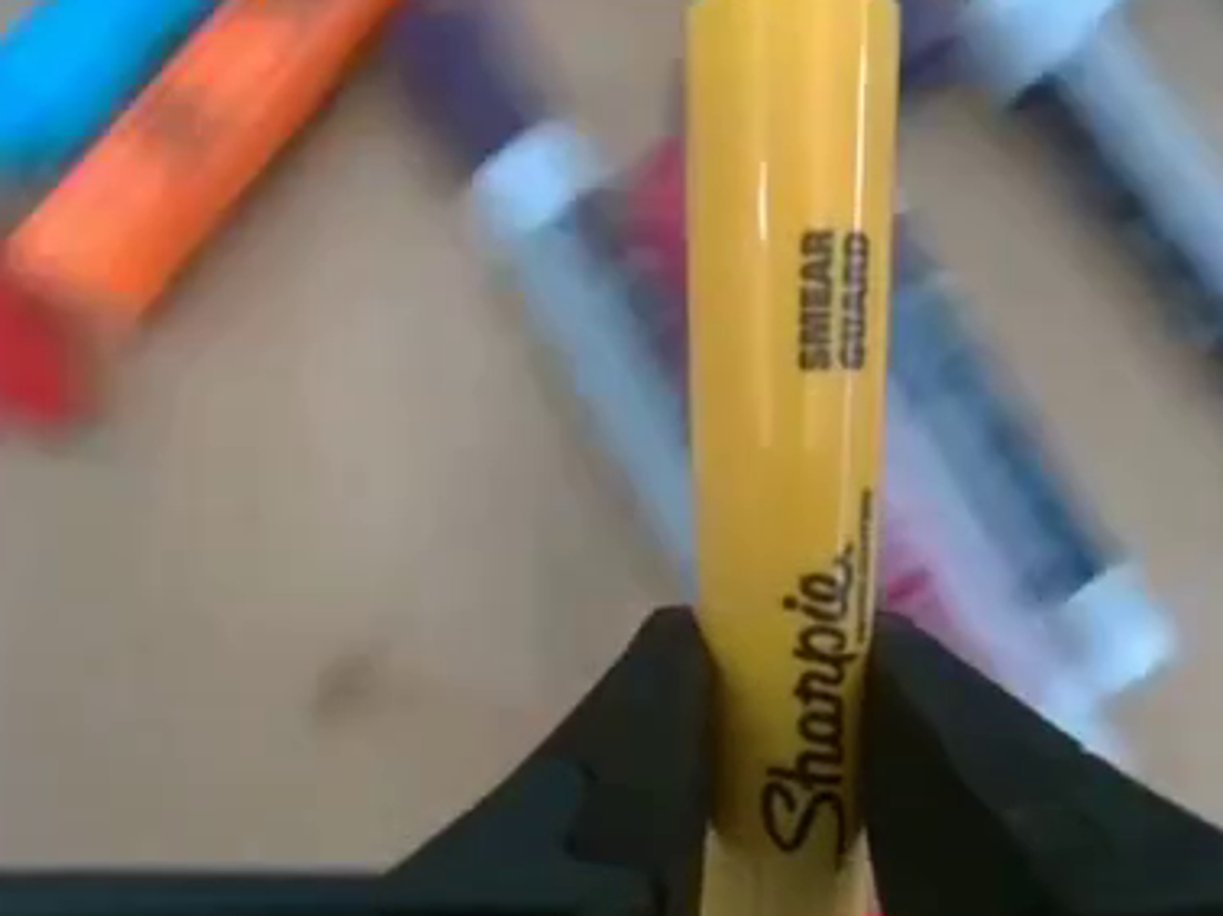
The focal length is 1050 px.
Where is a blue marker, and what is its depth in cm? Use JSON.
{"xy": [66, 69], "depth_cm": 14.8}
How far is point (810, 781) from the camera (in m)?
0.096
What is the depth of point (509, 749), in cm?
16.5
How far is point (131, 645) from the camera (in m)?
0.156
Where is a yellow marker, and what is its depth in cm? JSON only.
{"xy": [791, 40], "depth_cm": 8.5}
